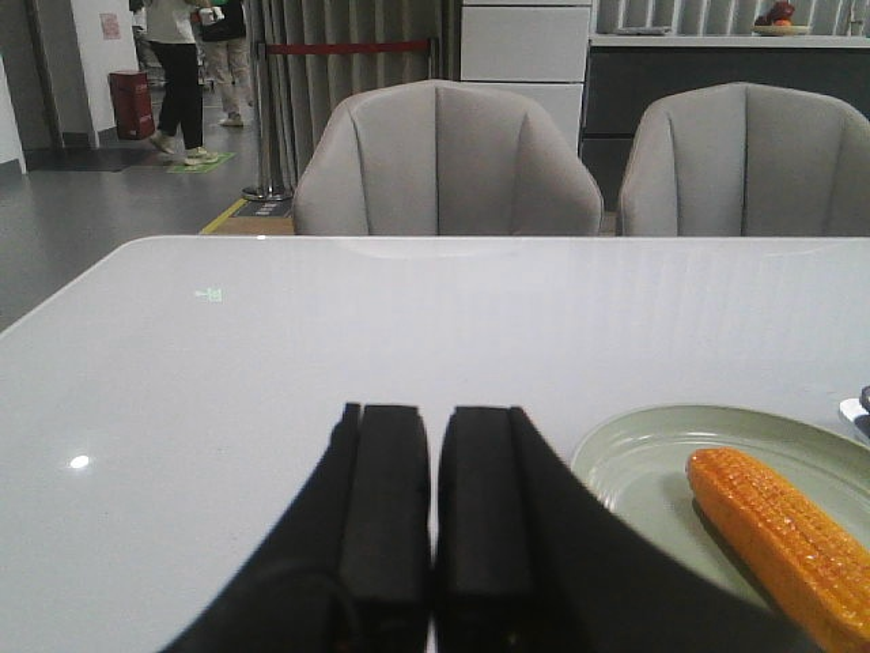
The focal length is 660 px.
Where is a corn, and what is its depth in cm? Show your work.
Position in the image: (810, 565)
Opposite edges: (758, 577), (820, 510)
Span in pixels = √((820 - 758)² + (577 - 510)²) = 91 px
True span ≈ 4.3 cm
Distance from the camera = focal length · true span / span in pixels = 660 · 4.3 / 91 = 31.2 cm
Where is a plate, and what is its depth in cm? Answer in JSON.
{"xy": [630, 461], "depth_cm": 40.0}
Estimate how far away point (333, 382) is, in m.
0.518
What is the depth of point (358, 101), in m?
1.114
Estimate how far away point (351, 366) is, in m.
0.544
